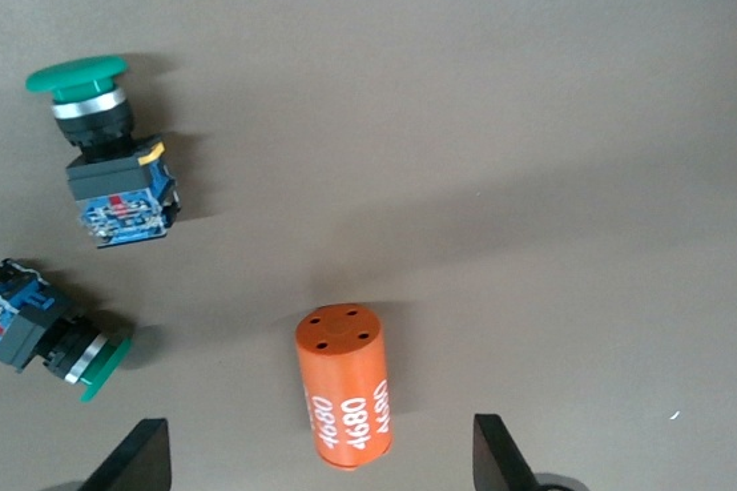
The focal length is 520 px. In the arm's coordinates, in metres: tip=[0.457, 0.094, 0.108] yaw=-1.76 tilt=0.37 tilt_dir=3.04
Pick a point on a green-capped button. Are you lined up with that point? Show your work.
Green-capped button: at (79, 80)
Going straight down, the gripper lands at: (328, 253)
Gap right in the image ~ -0.093 m
Gap up in the image ~ 0.095 m
Image right, in the arm's axes = (cos(yaw), sin(yaw)) = (cos(-1.76), sin(-1.76)) = (-0.188, -0.982)
Image up, in the arm's axes = (-sin(yaw), cos(yaw)) = (0.982, -0.188)
Move = gap right * image right + gap up * image up = -0.093 * (-0.188, -0.982) + 0.095 * (0.982, -0.188) = (0.111, 0.073) m
Goal = tip + move = (0.457, 0.094) + (0.111, 0.073) = (0.568, 0.167) m
Distance to move = sqrt(0.111**2 + 0.073**2) = 0.133 m
Lined up (within 0.02 m)? 0.133 >= 0.02, so no
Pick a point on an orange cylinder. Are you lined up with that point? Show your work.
Orange cylinder: at (339, 337)
Going straight down, the gripper lands at: (328, 253)
Gap right in the image ~ 0.005 m
Gap up in the image ~ -0.032 m
Image right, in the arm's axes = (cos(yaw), sin(yaw)) = (cos(-1.76), sin(-1.76)) = (-0.188, -0.982)
Image up, in the arm's axes = (-sin(yaw), cos(yaw)) = (0.982, -0.188)
Move = gap right * image right + gap up * image up = 0.005 * (-0.188, -0.982) + (-0.032) * (0.982, -0.188) = (-0.032, 0.001) m
Goal = tip + move = (0.457, 0.094) + (-0.032, 0.001) = (0.425, 0.095) m
Distance to move = sqrt((-0.032)**2 + 0.001**2) = 0.032 m
Lined up (within 0.02 m)? 0.032 >= 0.02, so no
